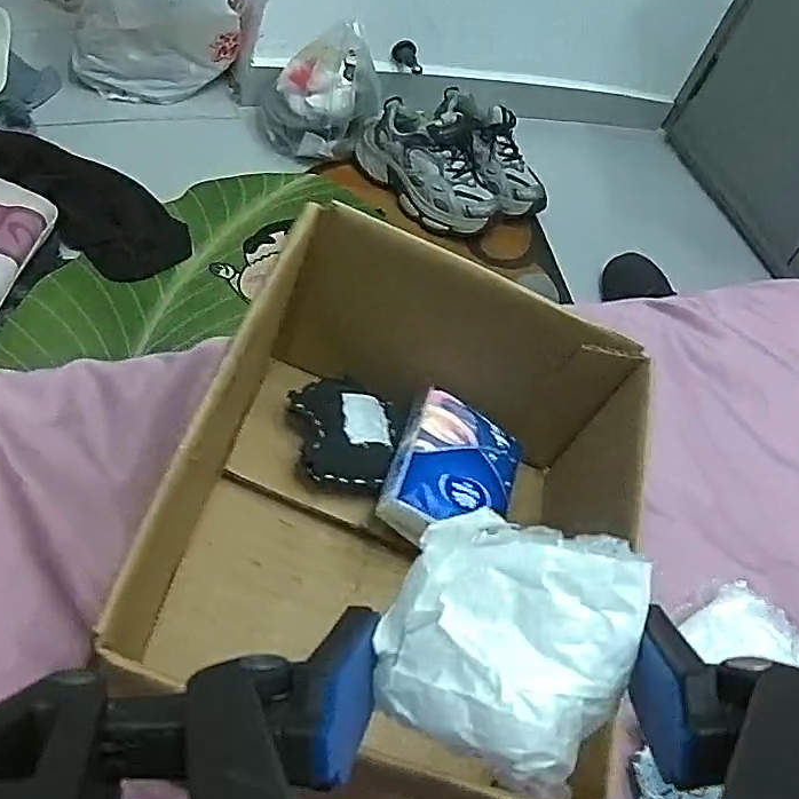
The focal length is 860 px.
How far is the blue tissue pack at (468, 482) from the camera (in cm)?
36.5
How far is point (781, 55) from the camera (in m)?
1.44
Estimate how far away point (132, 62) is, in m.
1.10
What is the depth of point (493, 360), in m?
0.36
